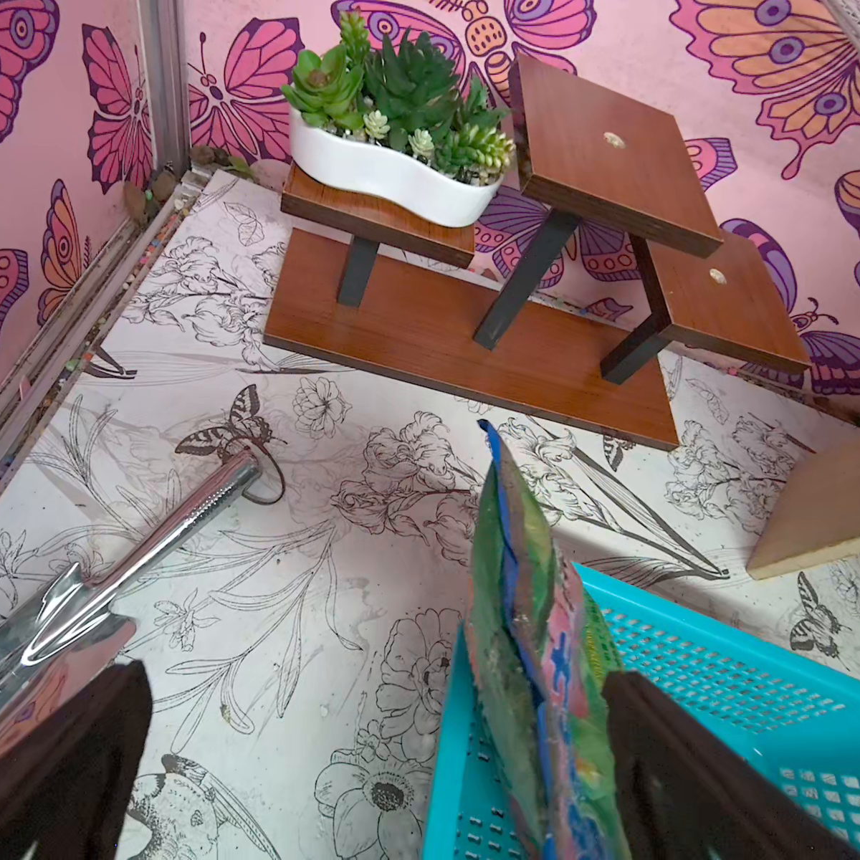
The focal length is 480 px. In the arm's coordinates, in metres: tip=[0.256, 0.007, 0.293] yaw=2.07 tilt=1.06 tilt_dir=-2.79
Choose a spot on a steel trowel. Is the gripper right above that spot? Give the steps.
Steel trowel: at (45, 609)
Going straight down, the gripper lands at: (270, 734)
Gap right in the image: about -0.151 m
Gap up in the image: about 0.064 m
Image right, in the arm's axes = (cos(yaw), sin(yaw)) = (cos(2.07), sin(2.07)) = (-0.479, 0.878)
Image up, in the arm's axes = (-sin(yaw), cos(yaw)) = (-0.878, -0.479)
Move = gap right * image right + gap up * image up = -0.151 * (-0.479, 0.878) + 0.064 * (-0.878, -0.479) = (0.016, -0.163) m
Target = tip + move = (0.256, 0.007) + (0.016, -0.163) = (0.272, -0.156) m
Length of the move = sqrt(0.016^2 + (-0.163)^2) = 0.164 m
Lined up (within 0.02 m)? 0.164 >= 0.02, so no
